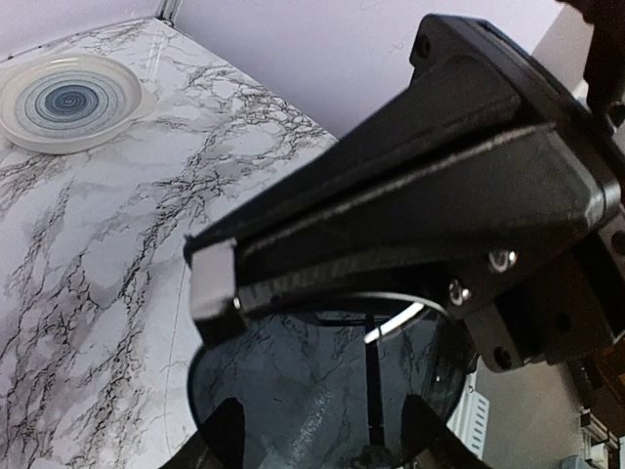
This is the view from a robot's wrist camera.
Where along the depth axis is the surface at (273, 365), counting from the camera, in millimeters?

272

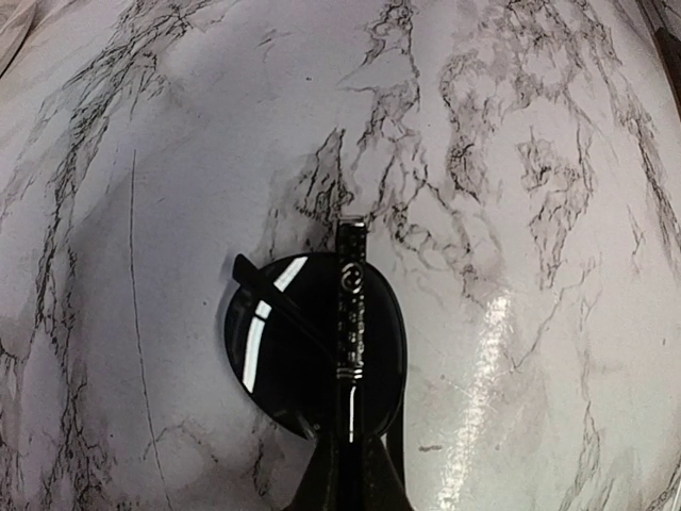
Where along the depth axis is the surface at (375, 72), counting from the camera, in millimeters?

145

